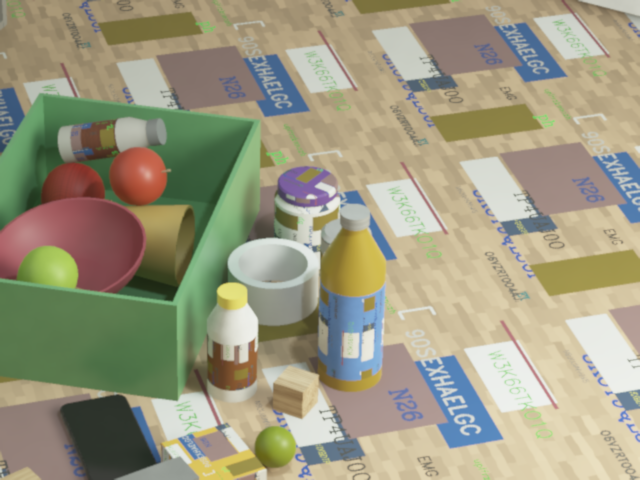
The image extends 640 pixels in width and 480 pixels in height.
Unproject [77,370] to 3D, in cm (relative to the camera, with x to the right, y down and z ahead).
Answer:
(-25.0, 13.5, 251.7)

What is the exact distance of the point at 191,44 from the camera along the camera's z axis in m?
3.154

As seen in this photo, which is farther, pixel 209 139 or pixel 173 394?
pixel 209 139

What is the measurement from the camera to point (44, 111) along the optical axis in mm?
2806

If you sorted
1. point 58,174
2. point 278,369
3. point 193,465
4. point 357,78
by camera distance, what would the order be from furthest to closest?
1. point 357,78
2. point 58,174
3. point 278,369
4. point 193,465

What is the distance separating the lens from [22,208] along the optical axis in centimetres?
277.1

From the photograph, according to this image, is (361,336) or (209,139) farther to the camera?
(209,139)

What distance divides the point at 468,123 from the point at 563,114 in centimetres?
12.2

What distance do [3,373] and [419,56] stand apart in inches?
33.21

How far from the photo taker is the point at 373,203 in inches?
111.82

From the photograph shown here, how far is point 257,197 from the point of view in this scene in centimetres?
280.2

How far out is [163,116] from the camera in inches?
109.30

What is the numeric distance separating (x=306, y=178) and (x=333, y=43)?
51.0 centimetres

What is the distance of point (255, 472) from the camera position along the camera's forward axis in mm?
2373

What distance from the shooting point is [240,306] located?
96.96 inches

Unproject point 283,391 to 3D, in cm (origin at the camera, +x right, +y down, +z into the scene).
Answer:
(-3.7, 15.4, 248.4)

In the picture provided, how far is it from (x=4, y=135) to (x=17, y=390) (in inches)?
20.43
